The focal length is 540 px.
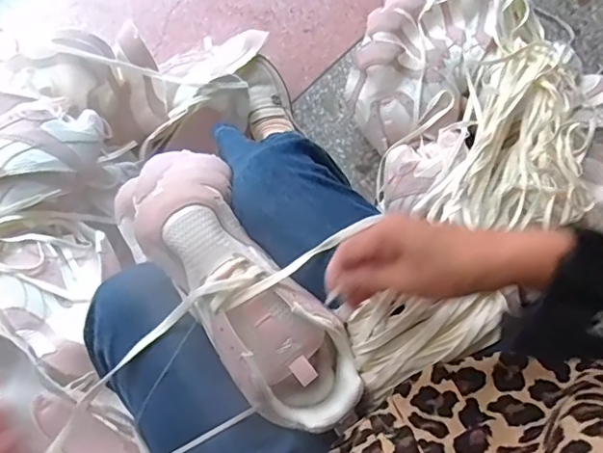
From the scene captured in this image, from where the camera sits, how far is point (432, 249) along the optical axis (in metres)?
0.345

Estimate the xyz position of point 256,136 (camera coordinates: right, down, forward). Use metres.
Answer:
(-0.074, -0.149, 0.902)

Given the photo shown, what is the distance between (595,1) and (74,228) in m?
1.161

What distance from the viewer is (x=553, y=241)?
32.7 cm

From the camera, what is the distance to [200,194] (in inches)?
18.70

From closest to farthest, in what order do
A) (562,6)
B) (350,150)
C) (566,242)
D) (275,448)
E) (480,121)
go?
(566,242) → (275,448) → (480,121) → (350,150) → (562,6)

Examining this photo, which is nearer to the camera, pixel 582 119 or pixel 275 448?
pixel 275 448

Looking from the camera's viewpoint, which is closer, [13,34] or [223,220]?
[223,220]

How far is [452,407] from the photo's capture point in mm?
407

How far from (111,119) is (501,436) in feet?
2.500

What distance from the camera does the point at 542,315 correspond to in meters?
0.344

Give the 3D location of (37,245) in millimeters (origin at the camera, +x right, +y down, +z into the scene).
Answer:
(-334, 24, 687)

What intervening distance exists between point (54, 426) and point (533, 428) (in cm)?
43.7

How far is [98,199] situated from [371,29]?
0.534 meters

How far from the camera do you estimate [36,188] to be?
0.684m

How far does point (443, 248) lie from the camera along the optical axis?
0.343 metres

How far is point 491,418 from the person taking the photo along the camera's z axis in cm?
39.5

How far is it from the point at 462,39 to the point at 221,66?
1.356 feet

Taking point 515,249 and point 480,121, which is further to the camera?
point 480,121

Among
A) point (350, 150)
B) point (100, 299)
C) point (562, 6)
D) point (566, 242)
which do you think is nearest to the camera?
point (566, 242)

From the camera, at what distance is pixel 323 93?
1.059 metres

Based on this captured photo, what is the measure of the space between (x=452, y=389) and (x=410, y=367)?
45mm

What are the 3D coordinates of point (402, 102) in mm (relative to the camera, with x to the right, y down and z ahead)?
(167, -205, 902)
